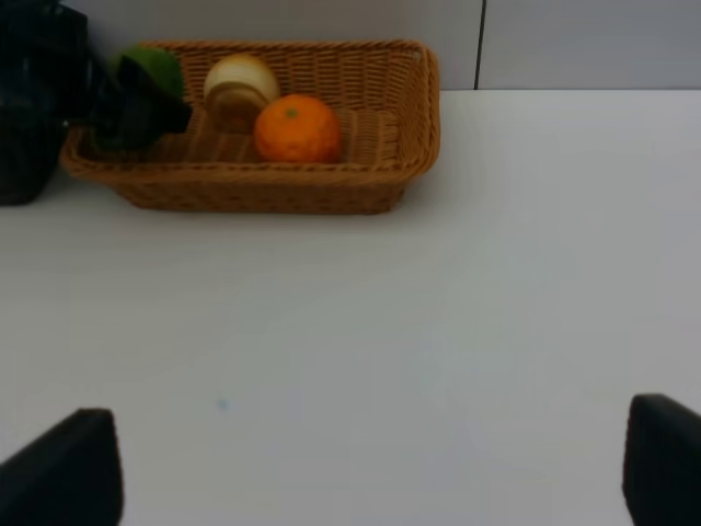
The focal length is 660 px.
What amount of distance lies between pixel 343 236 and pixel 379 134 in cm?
12.7

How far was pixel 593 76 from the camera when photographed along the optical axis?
2.114 feet

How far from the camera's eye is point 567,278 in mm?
486

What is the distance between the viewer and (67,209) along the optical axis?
0.57 metres

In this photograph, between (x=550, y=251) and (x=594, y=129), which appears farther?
(x=594, y=129)

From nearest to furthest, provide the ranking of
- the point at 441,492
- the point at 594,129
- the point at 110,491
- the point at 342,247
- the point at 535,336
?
the point at 110,491, the point at 441,492, the point at 535,336, the point at 342,247, the point at 594,129

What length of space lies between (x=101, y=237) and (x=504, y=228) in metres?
0.33

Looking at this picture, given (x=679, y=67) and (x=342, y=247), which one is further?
(x=679, y=67)

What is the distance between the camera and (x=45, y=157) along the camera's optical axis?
0.57m

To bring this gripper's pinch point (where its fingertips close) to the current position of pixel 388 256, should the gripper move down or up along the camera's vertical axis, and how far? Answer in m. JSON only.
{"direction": "up", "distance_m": 0.039}

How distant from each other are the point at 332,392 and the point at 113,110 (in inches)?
9.77

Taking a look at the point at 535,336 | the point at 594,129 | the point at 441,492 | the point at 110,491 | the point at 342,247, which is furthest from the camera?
the point at 594,129

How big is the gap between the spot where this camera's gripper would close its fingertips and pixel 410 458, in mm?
288

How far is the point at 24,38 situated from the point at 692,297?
0.47 m

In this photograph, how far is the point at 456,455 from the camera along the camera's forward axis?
39.4 cm

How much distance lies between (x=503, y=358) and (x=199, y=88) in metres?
0.39

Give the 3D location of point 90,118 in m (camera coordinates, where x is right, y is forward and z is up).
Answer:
(-0.175, 0.453, 0.101)

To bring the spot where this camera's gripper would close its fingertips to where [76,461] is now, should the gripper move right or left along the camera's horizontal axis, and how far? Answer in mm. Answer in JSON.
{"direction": "left", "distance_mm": 47}

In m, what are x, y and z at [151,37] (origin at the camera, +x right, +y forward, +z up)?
(-0.191, 0.647, 0.223)

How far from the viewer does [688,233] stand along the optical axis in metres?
0.51

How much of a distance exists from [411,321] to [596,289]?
136 mm

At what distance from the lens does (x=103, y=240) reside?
0.54 m

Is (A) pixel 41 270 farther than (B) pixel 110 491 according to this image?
Yes

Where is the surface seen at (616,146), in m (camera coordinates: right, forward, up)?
(0.238, 0.591, 0.108)

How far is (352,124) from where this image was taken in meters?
0.62

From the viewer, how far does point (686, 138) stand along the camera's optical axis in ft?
1.95

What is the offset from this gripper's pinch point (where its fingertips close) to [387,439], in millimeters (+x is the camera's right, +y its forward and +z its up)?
(19, 283, -74)
